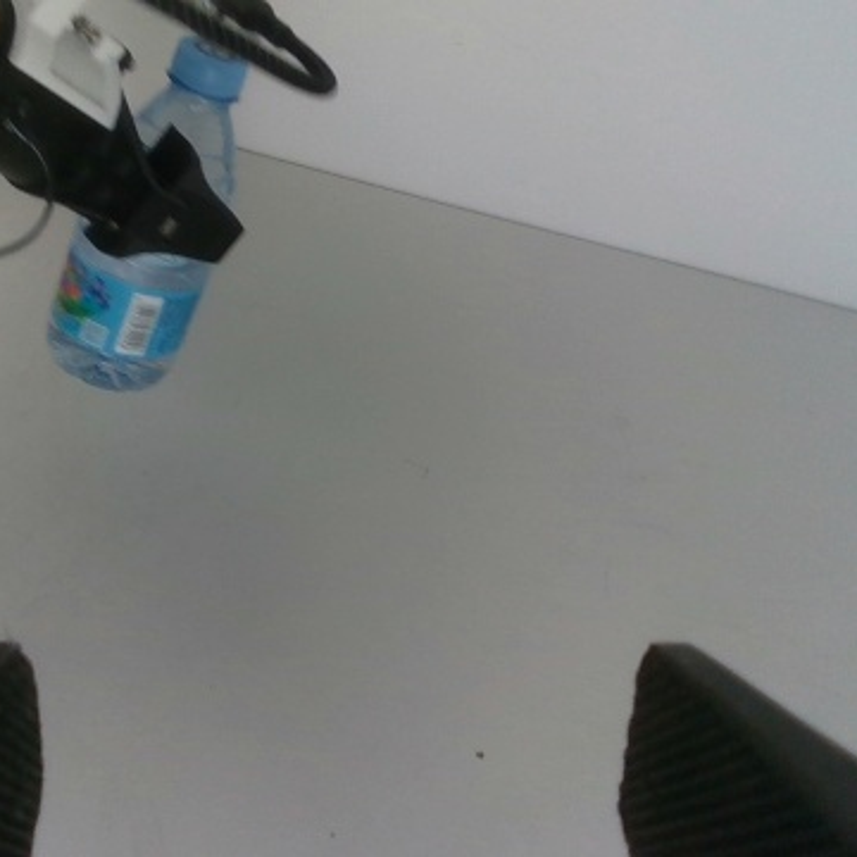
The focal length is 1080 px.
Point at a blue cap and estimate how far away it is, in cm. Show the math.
Position in the image: (210, 72)
Opposite edges: (174, 55), (241, 86)
Apparent size = √((241 − 174)² + (86 − 55)²) = 74 px
True size ≈ 2.9 cm
Distance = focal length × true size / apparent size = 1080 × 2.9 / 74 = 42.3 cm
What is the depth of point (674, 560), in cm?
50.8
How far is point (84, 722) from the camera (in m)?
0.473
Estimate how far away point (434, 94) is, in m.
0.661
